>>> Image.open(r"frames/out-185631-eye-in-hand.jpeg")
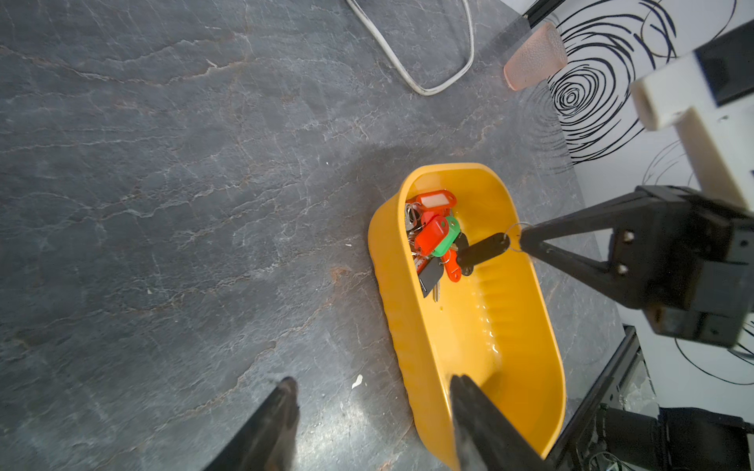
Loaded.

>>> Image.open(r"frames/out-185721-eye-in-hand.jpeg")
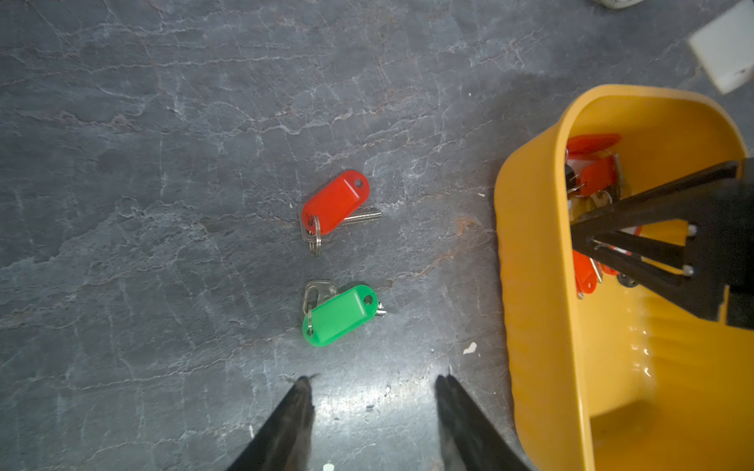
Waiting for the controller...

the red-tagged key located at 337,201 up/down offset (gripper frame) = up by 3.2cm
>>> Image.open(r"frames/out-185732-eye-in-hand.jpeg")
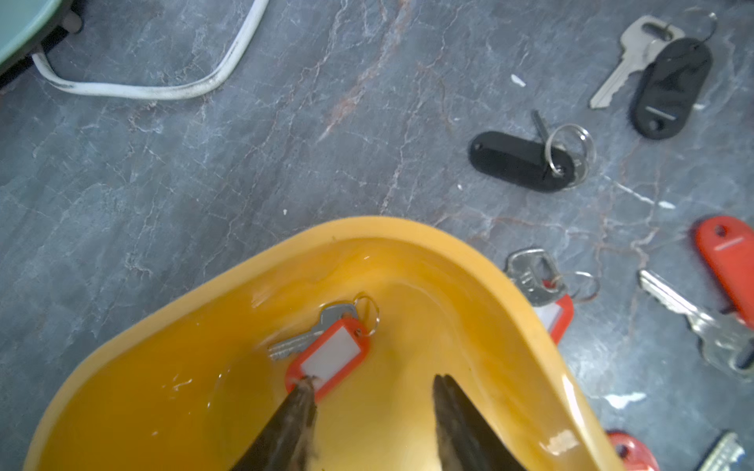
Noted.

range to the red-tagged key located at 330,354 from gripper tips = 3.9cm
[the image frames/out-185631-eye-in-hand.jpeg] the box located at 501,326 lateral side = right
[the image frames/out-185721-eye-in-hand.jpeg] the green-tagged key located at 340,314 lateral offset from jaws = left by 2.1cm
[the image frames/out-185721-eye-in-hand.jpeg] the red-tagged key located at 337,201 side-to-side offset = left by 2.4cm
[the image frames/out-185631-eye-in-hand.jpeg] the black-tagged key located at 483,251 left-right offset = right by 11.1cm
